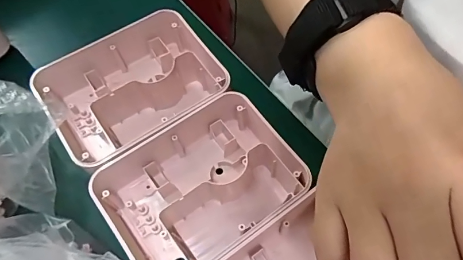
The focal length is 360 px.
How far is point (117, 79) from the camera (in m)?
0.268
